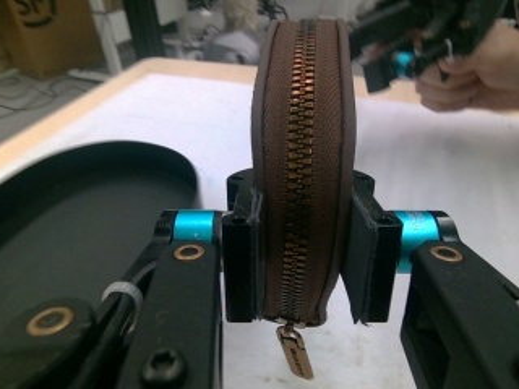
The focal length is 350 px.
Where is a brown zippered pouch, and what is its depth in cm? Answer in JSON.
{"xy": [302, 104], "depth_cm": 8.6}
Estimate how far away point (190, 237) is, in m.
0.087
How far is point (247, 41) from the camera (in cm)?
187.2
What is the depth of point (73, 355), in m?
0.050
